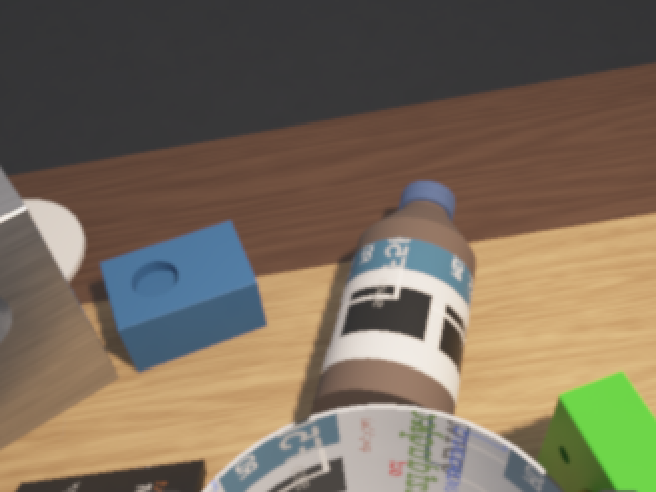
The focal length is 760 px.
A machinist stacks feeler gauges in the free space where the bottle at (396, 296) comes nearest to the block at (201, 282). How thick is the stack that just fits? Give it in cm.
4.3 cm
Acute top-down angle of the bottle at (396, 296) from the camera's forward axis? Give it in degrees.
18°
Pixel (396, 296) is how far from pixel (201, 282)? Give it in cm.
10.3 cm
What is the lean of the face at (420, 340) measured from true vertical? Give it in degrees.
66°
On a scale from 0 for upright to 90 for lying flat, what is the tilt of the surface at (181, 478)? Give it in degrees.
52°
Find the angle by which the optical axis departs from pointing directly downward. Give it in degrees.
41°
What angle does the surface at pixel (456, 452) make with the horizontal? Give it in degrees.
88°
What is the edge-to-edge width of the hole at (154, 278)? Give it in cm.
2.3 cm
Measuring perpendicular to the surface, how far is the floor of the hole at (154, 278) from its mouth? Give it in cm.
0.8 cm
